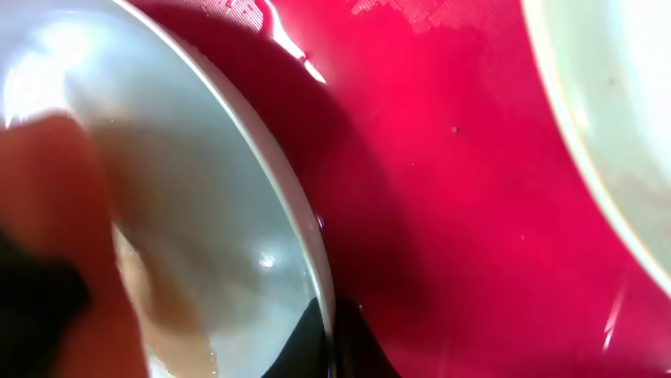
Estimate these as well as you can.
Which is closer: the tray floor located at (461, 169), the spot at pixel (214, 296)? tray floor located at (461, 169)
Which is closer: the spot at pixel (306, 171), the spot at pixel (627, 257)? spot at pixel (627, 257)
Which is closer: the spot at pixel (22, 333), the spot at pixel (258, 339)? spot at pixel (22, 333)
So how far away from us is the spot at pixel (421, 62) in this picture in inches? 2.8
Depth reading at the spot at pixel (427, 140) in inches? 2.9
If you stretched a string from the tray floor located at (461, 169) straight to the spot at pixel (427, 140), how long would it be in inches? 0.4
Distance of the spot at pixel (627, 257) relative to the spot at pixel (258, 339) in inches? 4.0
